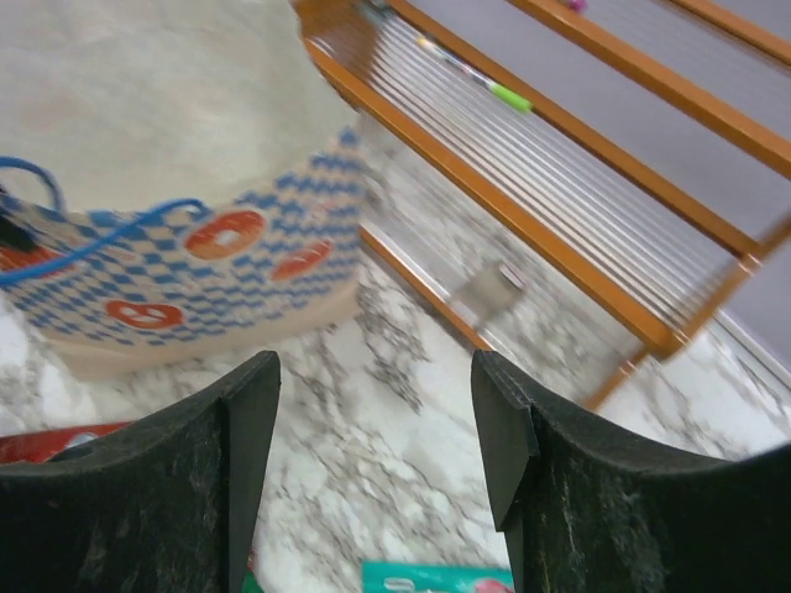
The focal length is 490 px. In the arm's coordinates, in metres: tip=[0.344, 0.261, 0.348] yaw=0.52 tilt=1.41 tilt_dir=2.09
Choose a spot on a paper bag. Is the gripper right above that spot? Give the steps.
Paper bag: at (211, 264)
Where the gripper would land: (365, 507)
Error right in the picture ≈ -0.104 m
Error up in the picture ≈ 0.120 m
Picture right, in the arm's axes = (cos(yaw), sin(yaw)) = (cos(0.52), sin(0.52)) = (0.868, 0.497)
Picture up, in the arm's axes = (-sin(yaw), cos(yaw)) = (-0.497, 0.868)
Move = error right * picture right + error up * picture up = -0.104 * (0.868, 0.497) + 0.120 * (-0.497, 0.868) = (-0.150, 0.052) m
Target = tip + move = (0.344, 0.261) + (-0.150, 0.052) = (0.194, 0.313) m
Length of the move = sqrt((-0.150)^2 + 0.052^2) = 0.159 m
Lined up (within 0.02 m)? 0.159 >= 0.02, so no
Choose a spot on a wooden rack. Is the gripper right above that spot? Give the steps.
Wooden rack: at (544, 162)
Where the gripper would land: (365, 507)
Error right in the picture ≈ 0.154 m
Error up in the picture ≈ 0.268 m
Picture right, in the arm's axes = (cos(yaw), sin(yaw)) = (cos(0.52), sin(0.52)) = (0.868, 0.497)
Picture up, in the arm's axes = (-sin(yaw), cos(yaw)) = (-0.497, 0.868)
Move = error right * picture right + error up * picture up = 0.154 * (0.868, 0.497) + 0.268 * (-0.497, 0.868) = (0.000, 0.309) m
Target = tip + move = (0.344, 0.261) + (0.000, 0.309) = (0.344, 0.570) m
Length of the move = sqrt(0.000^2 + 0.309^2) = 0.309 m
Lined up (within 0.02 m)? 0.309 >= 0.02, so no
